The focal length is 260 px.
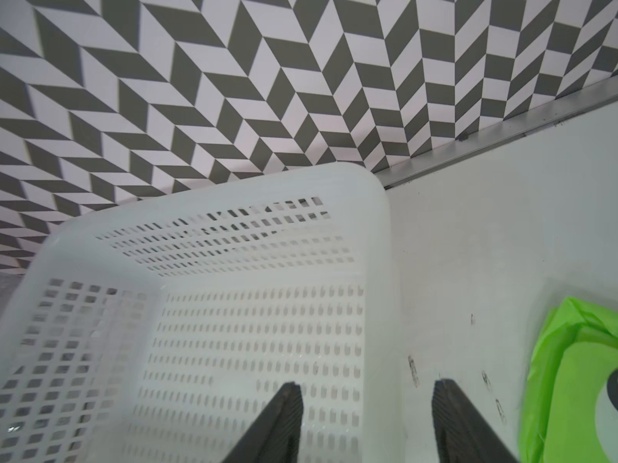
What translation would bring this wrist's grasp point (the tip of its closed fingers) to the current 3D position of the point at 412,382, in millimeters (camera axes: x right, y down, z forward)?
(66, 58, 101)

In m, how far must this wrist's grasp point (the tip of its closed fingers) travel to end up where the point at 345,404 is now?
0.137

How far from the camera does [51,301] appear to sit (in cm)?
27.5

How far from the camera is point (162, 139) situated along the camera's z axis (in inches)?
9.81

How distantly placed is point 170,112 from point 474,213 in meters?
0.274

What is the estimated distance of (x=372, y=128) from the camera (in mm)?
257

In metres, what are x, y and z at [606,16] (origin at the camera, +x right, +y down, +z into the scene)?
(0.244, -0.166, 0.188)

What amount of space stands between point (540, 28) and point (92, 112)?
36.3cm

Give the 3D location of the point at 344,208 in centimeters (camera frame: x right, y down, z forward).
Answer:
(2.7, -1.5, 18.9)

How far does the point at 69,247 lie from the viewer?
0.945 feet

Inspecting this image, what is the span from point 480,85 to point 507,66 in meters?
0.024

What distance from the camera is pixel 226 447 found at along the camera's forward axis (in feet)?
0.769

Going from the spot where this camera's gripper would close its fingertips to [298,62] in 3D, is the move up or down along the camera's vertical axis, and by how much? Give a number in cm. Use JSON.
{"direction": "up", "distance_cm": 17.1}

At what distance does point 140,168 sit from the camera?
273 mm

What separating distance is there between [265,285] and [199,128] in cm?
15.0

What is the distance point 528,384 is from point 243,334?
0.790ft

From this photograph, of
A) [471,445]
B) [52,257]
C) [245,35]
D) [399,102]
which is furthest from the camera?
[52,257]

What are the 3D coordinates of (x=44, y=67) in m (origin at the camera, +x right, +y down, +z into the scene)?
(-0.170, -0.100, 0.194)

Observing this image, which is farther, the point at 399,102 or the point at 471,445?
the point at 399,102

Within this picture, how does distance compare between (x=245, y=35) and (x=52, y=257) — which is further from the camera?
(x=52, y=257)

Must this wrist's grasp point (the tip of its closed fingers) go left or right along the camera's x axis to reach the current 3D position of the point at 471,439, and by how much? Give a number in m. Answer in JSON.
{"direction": "right", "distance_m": 0.025}

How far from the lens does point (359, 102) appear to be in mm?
231

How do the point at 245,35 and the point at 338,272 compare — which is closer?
the point at 245,35

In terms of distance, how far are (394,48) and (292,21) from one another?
0.078 metres

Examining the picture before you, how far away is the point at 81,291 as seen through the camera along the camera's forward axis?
291 millimetres

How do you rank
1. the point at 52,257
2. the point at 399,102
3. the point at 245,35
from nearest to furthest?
1. the point at 245,35
2. the point at 399,102
3. the point at 52,257

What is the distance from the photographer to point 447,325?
0.199 meters
